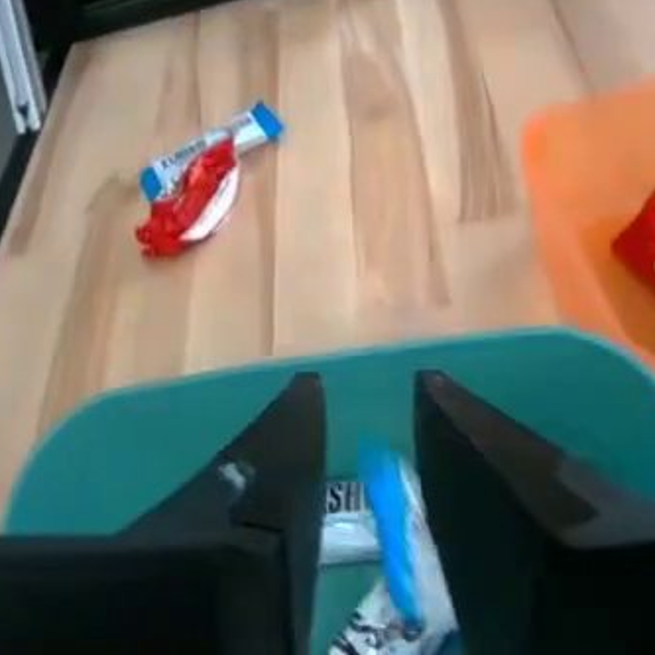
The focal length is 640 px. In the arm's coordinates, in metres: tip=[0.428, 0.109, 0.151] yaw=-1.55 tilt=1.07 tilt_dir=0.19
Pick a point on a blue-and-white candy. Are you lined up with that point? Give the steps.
Blue-and-white candy: at (390, 524)
Going straight down, the gripper lands at: (477, 614)
Offset right in the image ~ -0.023 m
Offset up in the image ~ 0.023 m
Image right, in the arm's axes = (cos(yaw), sin(yaw)) = (cos(-1.55), sin(-1.55)) = (0.021, -1.000)
Image up, in the arm's axes = (-sin(yaw), cos(yaw)) = (1.000, 0.021)
Move = offset right * image right + offset up * image up = -0.023 * (0.021, -1.000) + 0.023 * (1.000, 0.021) = (0.023, 0.023) m
Target = tip + move = (0.428, 0.109) + (0.023, 0.023) = (0.451, 0.132) m
Distance to move = sqrt(0.023**2 + 0.023**2) = 0.033 m
Lined up (within 0.02 m)? 0.033 >= 0.02, so no
